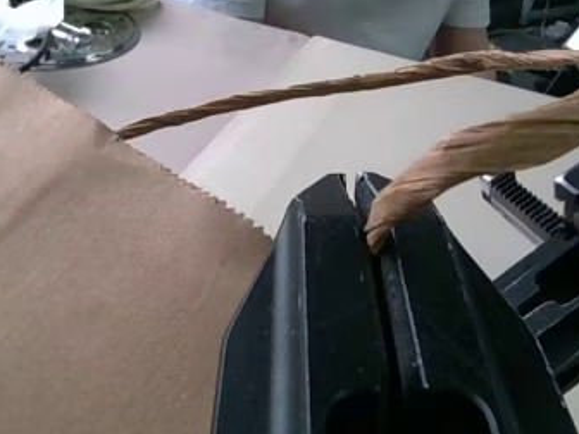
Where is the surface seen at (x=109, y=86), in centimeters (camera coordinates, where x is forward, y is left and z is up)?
(54.9, 14.7, 10.7)

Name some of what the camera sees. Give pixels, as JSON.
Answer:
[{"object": "tan cord handle", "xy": [505, 135]}]

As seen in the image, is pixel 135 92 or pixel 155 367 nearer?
pixel 155 367

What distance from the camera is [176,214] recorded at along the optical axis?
122 millimetres

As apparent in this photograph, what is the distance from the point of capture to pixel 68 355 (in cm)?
10.9

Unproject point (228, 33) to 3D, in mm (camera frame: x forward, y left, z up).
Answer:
(695, 64, 192)

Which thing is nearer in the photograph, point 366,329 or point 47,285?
point 366,329

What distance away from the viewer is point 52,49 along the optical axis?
1.903 ft

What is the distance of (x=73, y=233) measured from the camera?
123 mm

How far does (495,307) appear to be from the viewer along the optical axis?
0.068m

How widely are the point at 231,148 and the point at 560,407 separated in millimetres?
436

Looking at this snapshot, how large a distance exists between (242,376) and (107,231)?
66 mm

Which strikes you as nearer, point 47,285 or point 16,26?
point 47,285

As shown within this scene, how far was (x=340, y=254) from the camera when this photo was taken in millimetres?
72

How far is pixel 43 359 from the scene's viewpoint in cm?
11.1

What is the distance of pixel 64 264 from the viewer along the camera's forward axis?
0.120 meters

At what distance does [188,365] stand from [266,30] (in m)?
0.657
